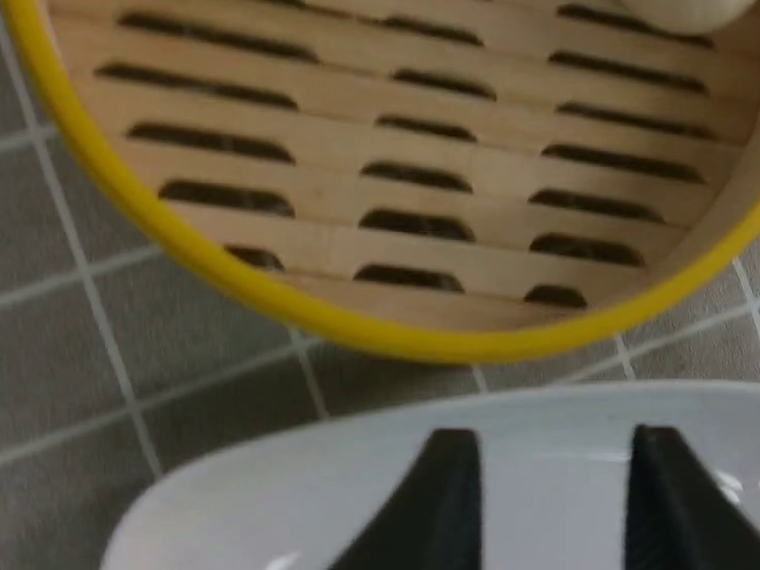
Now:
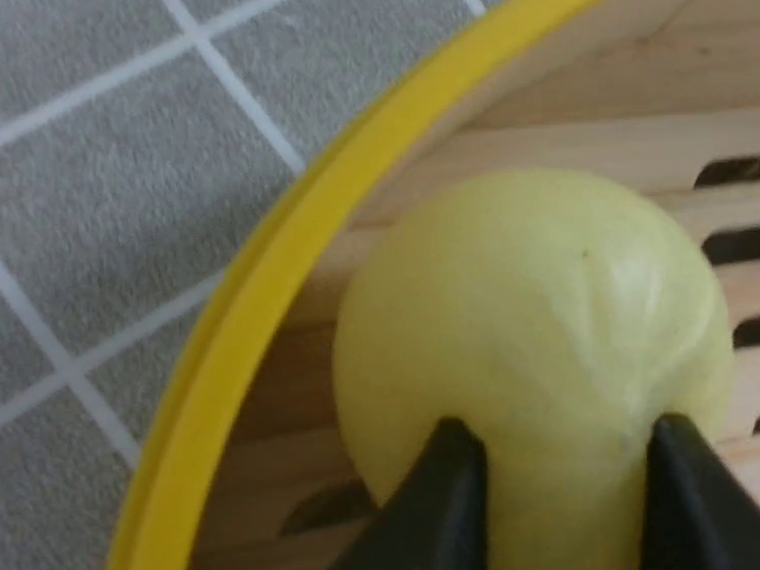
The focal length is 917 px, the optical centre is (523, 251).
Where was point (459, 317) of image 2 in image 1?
out of view
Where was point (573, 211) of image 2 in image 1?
out of view
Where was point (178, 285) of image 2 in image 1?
out of view
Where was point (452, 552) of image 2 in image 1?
on the gripper
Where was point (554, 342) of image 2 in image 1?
out of view
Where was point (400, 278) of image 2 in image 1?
out of view
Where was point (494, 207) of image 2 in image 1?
out of view
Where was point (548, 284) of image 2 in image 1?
out of view
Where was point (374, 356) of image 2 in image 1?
out of view
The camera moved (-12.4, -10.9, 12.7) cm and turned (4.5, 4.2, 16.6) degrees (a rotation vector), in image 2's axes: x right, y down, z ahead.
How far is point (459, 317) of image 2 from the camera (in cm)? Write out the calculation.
Match in image 1: out of view, so can't triangulate
Depth by eye ≈ 10.5 cm
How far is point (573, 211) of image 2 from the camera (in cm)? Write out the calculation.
Match in image 1: out of view, so can't triangulate
Depth by eye ≈ 11.2 cm
